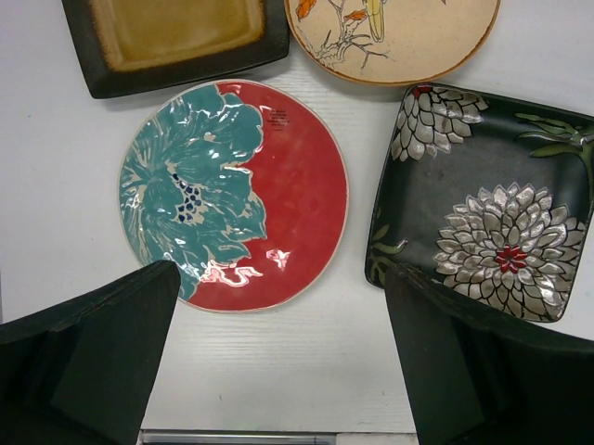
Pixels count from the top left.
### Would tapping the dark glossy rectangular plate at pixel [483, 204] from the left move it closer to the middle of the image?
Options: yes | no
no

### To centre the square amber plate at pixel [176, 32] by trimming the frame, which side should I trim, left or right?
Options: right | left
right

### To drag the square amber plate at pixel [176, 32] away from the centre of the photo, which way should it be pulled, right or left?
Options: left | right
left

